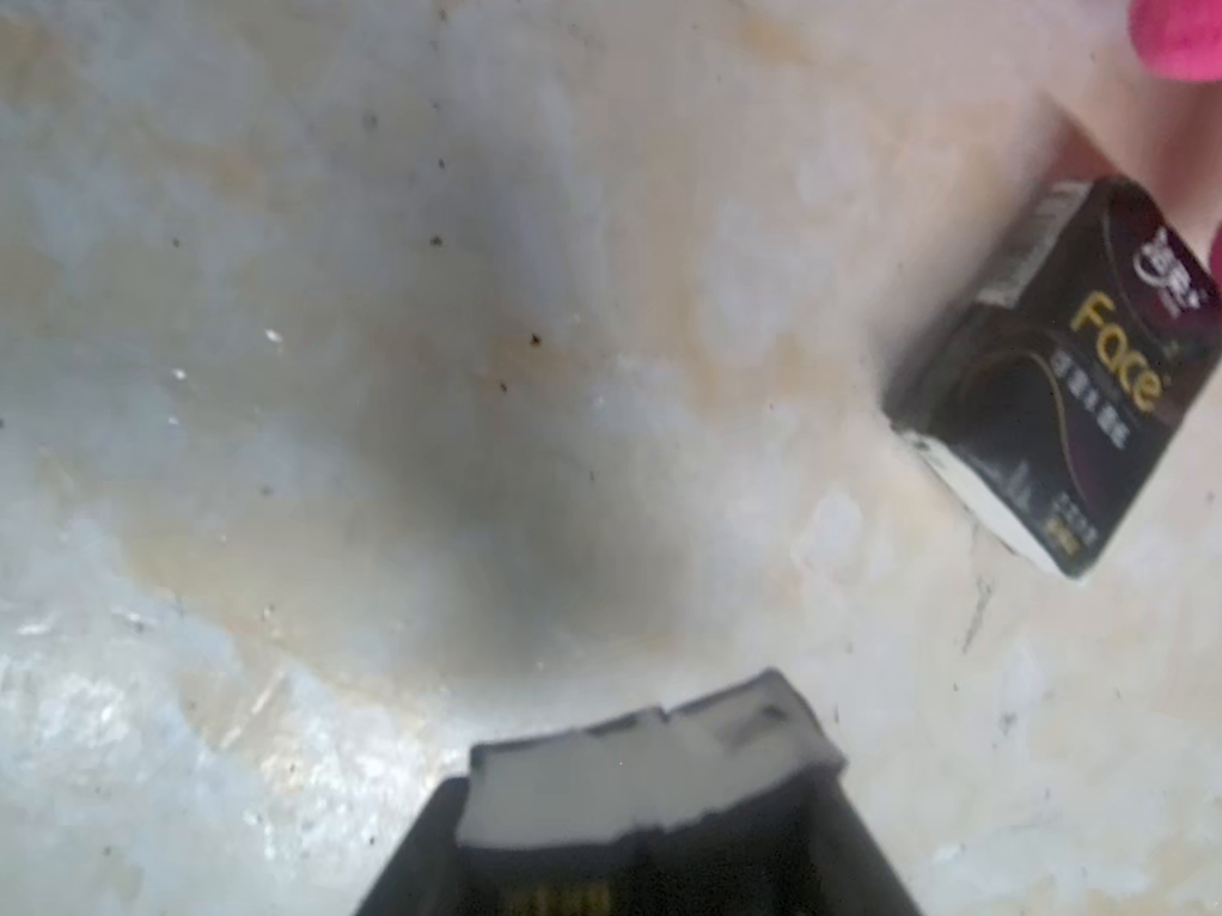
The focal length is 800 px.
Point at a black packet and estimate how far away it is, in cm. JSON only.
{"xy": [1048, 398], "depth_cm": 15.0}
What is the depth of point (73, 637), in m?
0.126
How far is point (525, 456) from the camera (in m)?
0.145
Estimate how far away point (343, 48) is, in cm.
12.9
